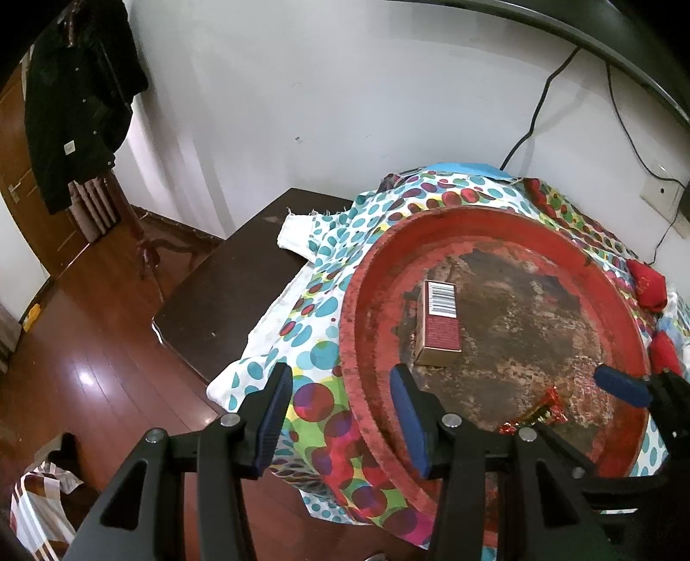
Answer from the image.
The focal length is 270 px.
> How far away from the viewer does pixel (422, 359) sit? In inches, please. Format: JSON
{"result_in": 7.2}
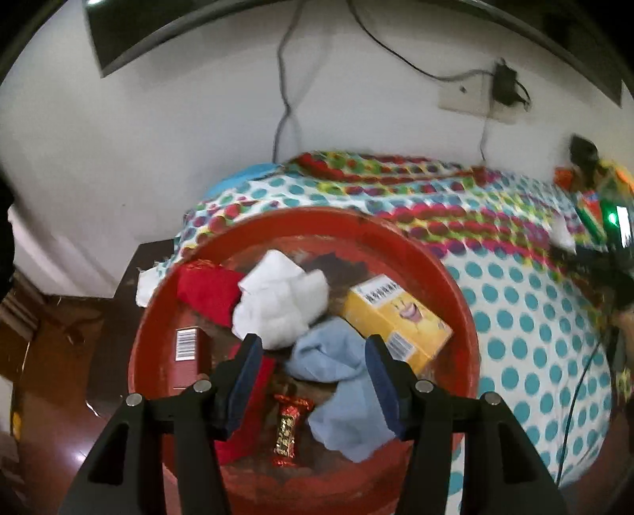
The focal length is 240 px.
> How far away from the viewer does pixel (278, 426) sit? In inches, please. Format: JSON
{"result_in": 6.4}
